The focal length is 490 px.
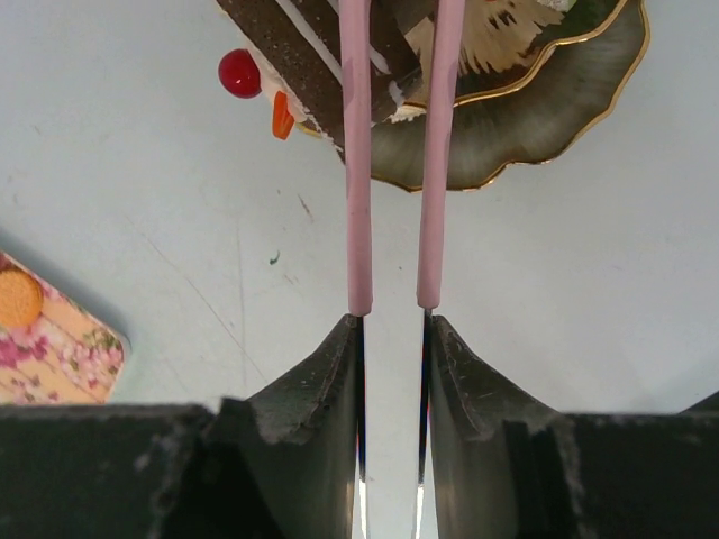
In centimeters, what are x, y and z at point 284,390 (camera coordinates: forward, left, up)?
(9.1, 1.4, -2.2)

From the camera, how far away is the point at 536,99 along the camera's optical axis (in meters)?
0.296

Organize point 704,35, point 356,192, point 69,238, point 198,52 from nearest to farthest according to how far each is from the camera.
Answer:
point 356,192 → point 704,35 → point 198,52 → point 69,238

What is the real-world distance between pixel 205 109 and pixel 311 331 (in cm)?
19.2

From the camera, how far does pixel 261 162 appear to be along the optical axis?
1.235 feet

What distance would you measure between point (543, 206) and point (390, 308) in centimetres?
13.0

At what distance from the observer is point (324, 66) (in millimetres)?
120

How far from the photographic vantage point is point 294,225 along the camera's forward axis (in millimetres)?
372

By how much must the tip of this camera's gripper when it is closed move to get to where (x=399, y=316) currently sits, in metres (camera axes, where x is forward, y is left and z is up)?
(0.205, -0.019, -0.016)

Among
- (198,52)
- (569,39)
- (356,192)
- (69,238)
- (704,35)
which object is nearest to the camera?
(356,192)

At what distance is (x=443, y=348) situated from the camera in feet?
0.366

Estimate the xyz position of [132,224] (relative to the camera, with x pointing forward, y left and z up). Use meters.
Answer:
(0.411, 0.186, 0.037)

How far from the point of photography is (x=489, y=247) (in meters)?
0.334

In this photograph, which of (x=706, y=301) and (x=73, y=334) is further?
(x=73, y=334)

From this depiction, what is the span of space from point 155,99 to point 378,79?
334 millimetres

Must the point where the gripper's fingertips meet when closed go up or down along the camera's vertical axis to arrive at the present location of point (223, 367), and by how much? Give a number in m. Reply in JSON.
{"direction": "down", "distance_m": 0.061}

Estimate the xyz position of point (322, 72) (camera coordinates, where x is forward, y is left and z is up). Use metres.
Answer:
(0.120, 0.009, 0.049)

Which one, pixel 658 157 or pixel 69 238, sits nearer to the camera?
pixel 658 157

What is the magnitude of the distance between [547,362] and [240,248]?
0.801 feet

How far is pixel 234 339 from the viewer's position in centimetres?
39.2

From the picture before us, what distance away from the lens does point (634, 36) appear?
26.9cm

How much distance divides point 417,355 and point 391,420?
54mm

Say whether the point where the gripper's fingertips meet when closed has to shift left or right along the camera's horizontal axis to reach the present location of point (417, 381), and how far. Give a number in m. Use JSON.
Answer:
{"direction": "right", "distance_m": 0.032}

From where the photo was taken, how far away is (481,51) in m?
0.289

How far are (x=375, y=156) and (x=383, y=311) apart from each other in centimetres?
11.2

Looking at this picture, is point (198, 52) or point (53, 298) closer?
point (198, 52)

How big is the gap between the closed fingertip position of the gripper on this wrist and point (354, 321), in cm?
1.8
